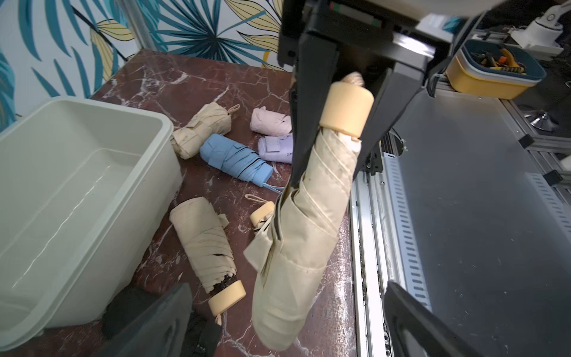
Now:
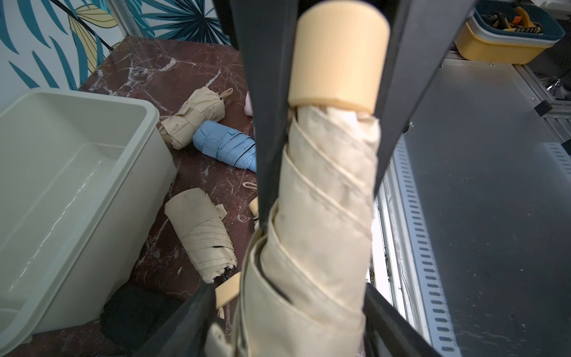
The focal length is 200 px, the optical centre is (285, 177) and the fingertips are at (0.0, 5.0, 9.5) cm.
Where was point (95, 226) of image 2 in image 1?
[109, 228]
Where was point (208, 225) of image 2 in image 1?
[211, 233]
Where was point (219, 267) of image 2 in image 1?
[220, 275]
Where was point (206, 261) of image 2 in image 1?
[207, 268]
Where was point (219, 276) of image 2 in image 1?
[219, 283]
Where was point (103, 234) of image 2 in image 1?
[115, 236]
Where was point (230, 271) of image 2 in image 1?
[229, 279]
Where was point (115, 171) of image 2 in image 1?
[132, 178]
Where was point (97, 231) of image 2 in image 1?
[110, 233]
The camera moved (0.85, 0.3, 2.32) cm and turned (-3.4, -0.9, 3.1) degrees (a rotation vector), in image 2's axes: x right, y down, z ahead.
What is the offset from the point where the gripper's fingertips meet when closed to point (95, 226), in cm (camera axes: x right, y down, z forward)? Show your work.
Match in image 1: (109, 228)
Lens distortion: small
Without the rotation = (109, 228) rotated by (3.4, 0.9, -3.1) degrees = (120, 224)
Parallax in x = 120 - 95 = 25 px
Pixels from centre = 120 - 285 = -165 px
Depth = (focal length · move right - pixels from centre · move ahead) / parallax = (200 · 0.85 - (-165) · 2.32) / 25 = (170 - (-382.8)) / 25 = 552.8 / 25 = 22.1 cm
Right of the camera ≈ -21.0 cm
Down from the camera ≈ 5.1 cm
From the fingertips = (right, down, depth) - fingertips = (-21.0, 5.1, 22.1) - (0.0, 5.0, 9.5) = (-21.0, 0.1, 12.6) cm
Between the fingers? no
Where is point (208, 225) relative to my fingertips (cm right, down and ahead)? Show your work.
Match in image 1: (211, 233)
Lens distortion: small
Without the rotation = (211, 233) rotated by (3.4, 0.9, -3.1) degrees = (218, 224)
Parallax in x = 218 - 208 = 10 px
Pixels from centre = 218 - 285 = -67 px
Depth = (focal length · move right - pixels from centre · move ahead) / parallax = (200 · 0.85 - (-67) · 2.32) / 10 = (170 - (-155.44)) / 10 = 325.44 / 10 = 32.5 cm
Right of the camera ≈ -12.4 cm
Down from the camera ≈ 7.3 cm
From the fingertips = (right, down, depth) - fingertips = (-12.4, 7.3, 32.5) - (0.0, 5.0, 9.5) = (-12.4, 2.3, 23.0) cm
Between the fingers? no
